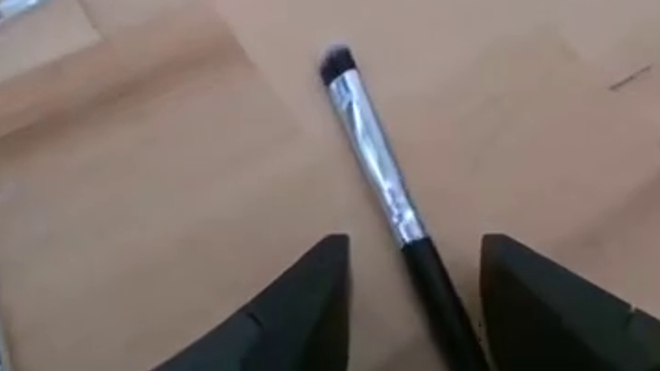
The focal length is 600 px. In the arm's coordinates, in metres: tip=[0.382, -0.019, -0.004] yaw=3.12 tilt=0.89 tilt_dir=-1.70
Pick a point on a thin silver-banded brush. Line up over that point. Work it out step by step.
Thin silver-banded brush: at (389, 203)
Spot straight below the gripper: (419, 268)
Error right in the image ≈ -0.005 m
Error up in the image ≈ 0.013 m
Image right, in the arm's axes = (cos(yaw), sin(yaw)) = (cos(3.12), sin(3.12)) = (-1.000, 0.022)
Image up, in the arm's axes = (-sin(yaw), cos(yaw)) = (-0.022, -1.000)
Move = error right · image right + error up · image up = -0.005 · (-1.000, 0.022) + 0.013 · (-0.022, -1.000) = (0.005, -0.013) m
Goal = tip + move = (0.382, -0.019) + (0.005, -0.013) = (0.387, -0.032) m
Length of the move = √(0.005² + (-0.013)²) = 0.014 m
Lined up before moving (within 0.02 m)? 0.014 < 0.02, so yes
